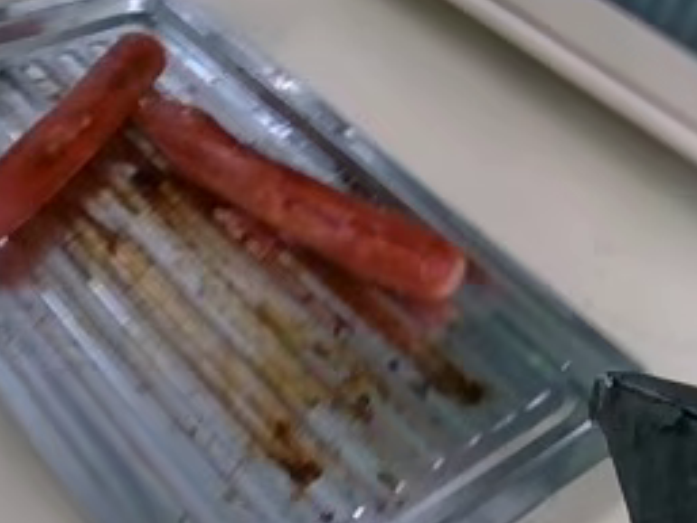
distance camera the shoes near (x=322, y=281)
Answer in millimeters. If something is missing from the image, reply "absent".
absent
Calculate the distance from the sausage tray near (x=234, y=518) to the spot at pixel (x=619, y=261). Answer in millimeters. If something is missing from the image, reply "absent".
About 148 mm, straight-line.
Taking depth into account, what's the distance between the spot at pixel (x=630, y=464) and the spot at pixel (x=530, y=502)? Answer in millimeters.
Close to 153 mm.
